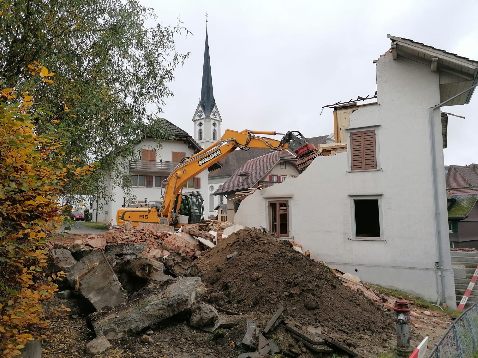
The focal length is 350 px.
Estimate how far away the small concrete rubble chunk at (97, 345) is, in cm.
492.6
